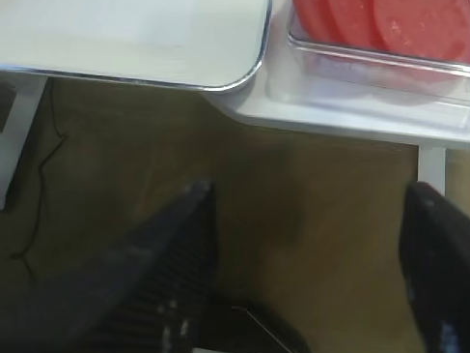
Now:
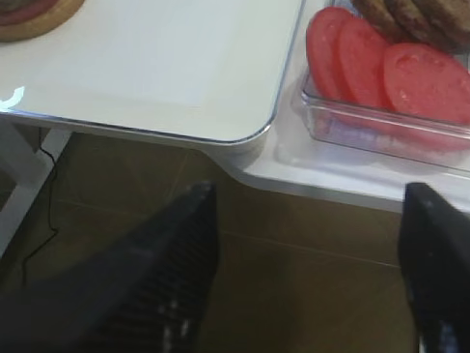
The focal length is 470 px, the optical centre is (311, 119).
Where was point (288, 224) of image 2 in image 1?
hidden
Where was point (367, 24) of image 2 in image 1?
out of view
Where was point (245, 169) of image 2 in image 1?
[238, 109]
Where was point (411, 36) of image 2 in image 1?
out of view
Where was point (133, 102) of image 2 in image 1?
[115, 44]
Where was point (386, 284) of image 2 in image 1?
[384, 168]
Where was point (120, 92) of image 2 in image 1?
[99, 32]
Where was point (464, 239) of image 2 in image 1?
on the gripper
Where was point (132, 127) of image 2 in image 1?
[117, 76]
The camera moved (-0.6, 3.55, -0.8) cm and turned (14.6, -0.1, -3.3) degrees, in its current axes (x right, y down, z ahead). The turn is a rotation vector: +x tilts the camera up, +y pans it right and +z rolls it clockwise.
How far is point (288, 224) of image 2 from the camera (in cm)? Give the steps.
Match in image 1: hidden, so can't triangulate
Depth by eye ≈ 117.8 cm
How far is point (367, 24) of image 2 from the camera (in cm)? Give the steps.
Match in image 1: out of view, so can't triangulate
Depth by eye ≈ 32.8 cm
